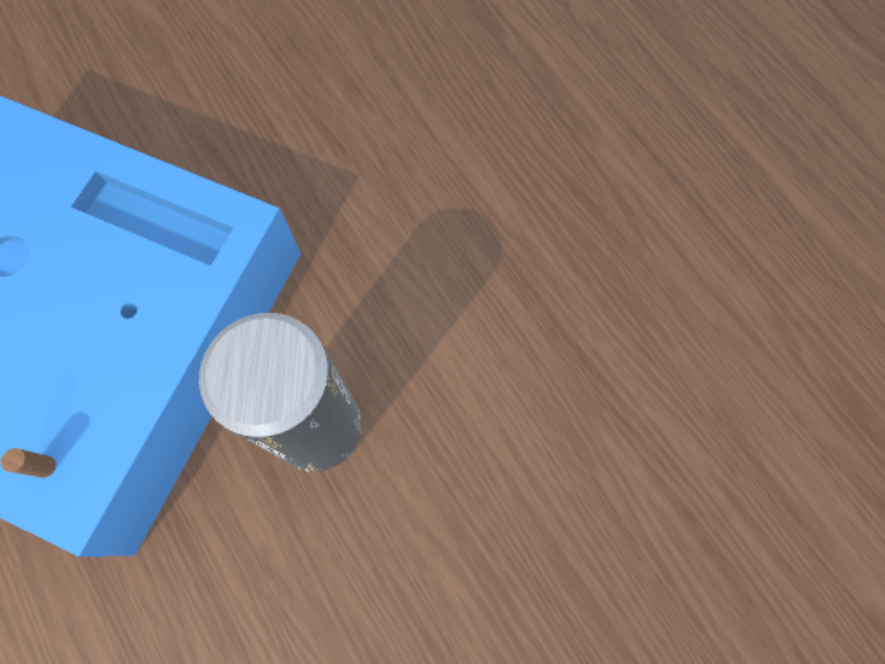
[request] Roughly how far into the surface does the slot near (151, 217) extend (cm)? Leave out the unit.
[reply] 1.3
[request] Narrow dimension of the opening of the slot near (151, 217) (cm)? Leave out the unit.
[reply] 2.6
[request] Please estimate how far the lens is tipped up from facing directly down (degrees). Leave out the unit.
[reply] 18
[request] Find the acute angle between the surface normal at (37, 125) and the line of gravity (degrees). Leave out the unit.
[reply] 0
